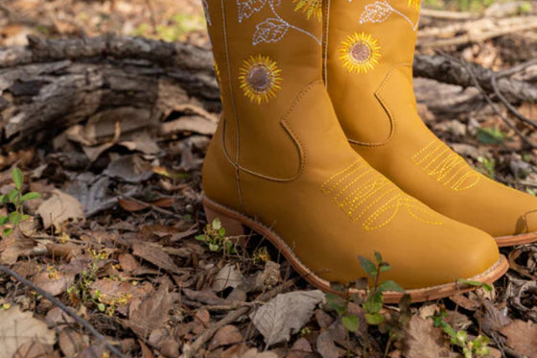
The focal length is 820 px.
Seen from the camera, point (305, 130) lies at a depth of 63.9 cm.
Seen from the camera, the boot sole seen at (312, 278) lies at a depth of 60.8 cm.
Relative to the camera, point (261, 26) sits at a depth of 63.5 cm.
The z-distance from the camera to point (153, 99) is 85.2 cm.
Point (244, 70) and the boot sole seen at (312, 278) are 16.8 cm apart.
Along the camera's viewing axis, point (244, 70) is 64.7 cm out.
